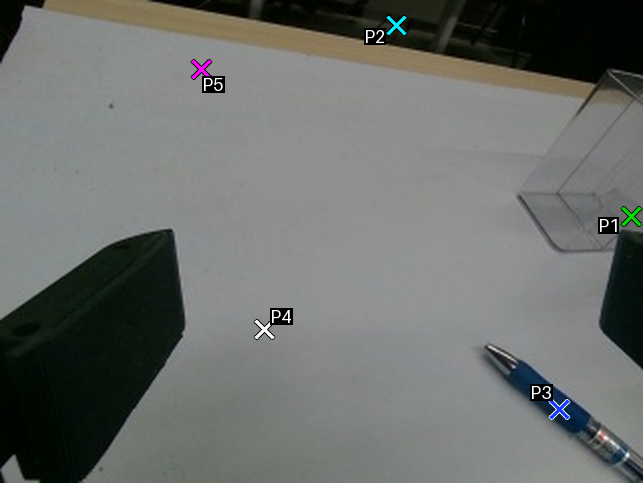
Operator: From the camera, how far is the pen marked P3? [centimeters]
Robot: about 19.2 cm
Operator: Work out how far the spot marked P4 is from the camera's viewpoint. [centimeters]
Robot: about 19.6 cm
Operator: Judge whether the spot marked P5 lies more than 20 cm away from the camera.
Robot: yes
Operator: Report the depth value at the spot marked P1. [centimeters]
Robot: about 26.3 cm
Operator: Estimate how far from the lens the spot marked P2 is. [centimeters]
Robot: about 211.1 cm
